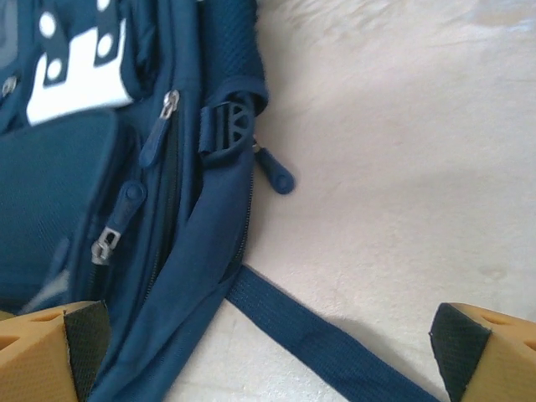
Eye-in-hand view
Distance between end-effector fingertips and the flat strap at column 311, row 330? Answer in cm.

roughly 8.7 centimetres

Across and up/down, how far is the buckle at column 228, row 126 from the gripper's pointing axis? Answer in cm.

2.2 centimetres to the left, 2.9 centimetres up

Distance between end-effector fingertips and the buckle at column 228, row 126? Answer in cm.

roughly 10.7 centimetres

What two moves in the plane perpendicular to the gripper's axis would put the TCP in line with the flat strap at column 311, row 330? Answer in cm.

2.2 centimetres to the right, 6.5 centimetres down

